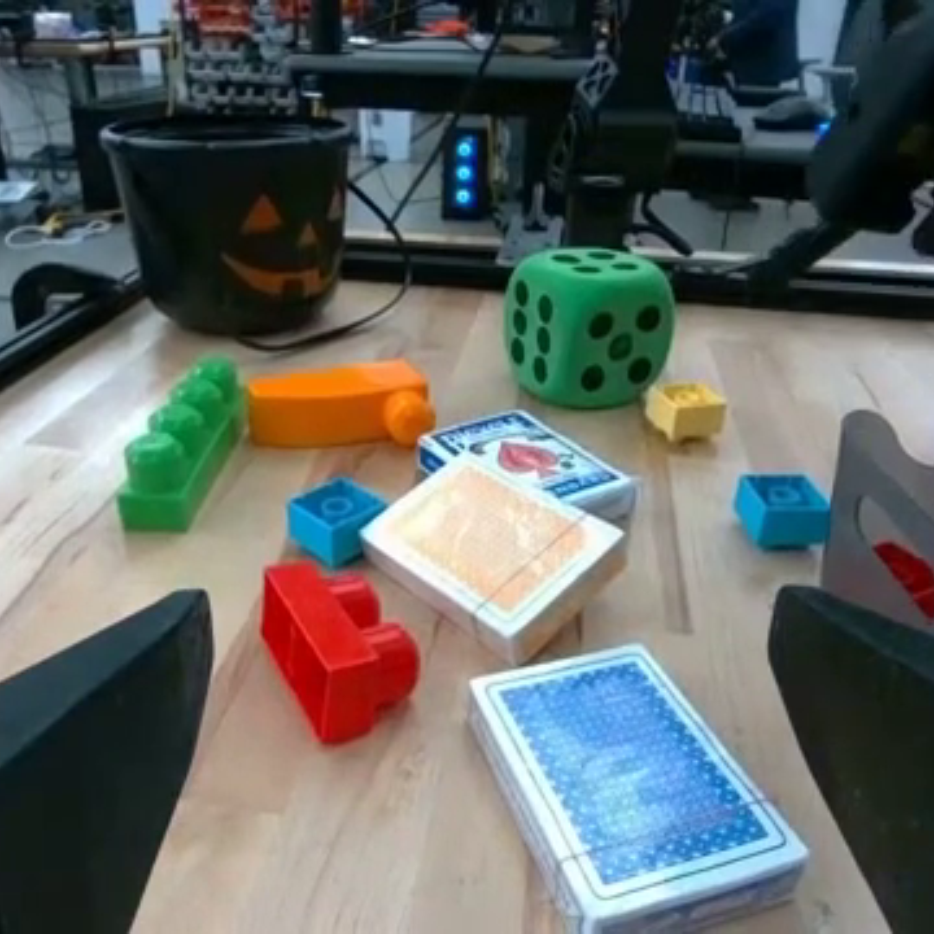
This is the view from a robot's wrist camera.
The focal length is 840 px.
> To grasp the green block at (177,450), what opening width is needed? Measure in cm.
4.5cm.
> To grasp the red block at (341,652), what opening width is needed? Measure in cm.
4.3cm.
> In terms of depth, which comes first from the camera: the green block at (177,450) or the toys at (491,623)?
The toys.
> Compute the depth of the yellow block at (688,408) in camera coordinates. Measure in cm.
47.5cm.
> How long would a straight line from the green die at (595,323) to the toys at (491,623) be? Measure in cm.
23.6cm.
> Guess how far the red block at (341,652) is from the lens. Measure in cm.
28.2cm.
